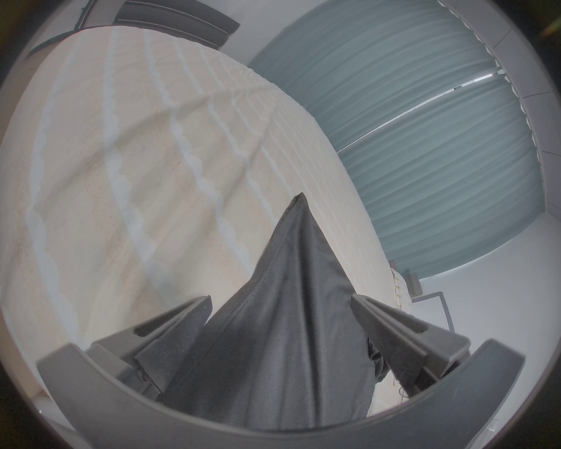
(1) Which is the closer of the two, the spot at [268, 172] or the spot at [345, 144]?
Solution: The spot at [268, 172]
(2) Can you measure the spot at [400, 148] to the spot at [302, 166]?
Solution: ~134.3 centimetres
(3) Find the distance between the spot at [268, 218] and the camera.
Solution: ~19.5 centimetres
